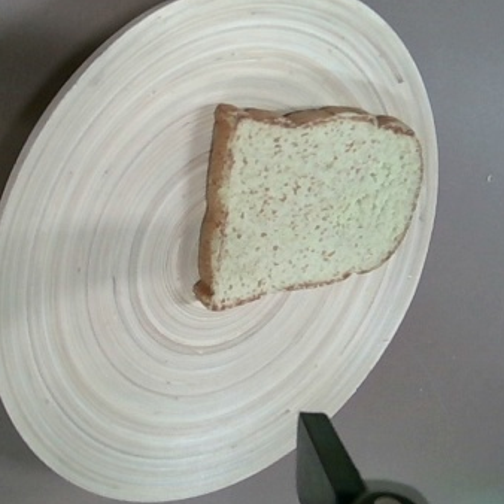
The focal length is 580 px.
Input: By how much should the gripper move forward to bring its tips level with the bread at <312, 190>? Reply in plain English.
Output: Approx. 17.8 centimeters.
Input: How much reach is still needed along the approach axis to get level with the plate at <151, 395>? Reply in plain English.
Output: 17.8 centimeters forward.
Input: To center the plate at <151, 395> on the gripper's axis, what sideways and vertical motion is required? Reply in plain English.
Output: In the gripper's own frame, pointing the fingers straight at the plate at <151, 395> calls for a shift of 0.1 centimeters to the left and 5.3 centimeters down.
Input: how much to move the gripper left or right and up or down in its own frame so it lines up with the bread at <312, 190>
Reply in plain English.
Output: Move the gripper 9.2 centimeters to the right and 7.0 centimeters up.
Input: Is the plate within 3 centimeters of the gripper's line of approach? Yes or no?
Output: no
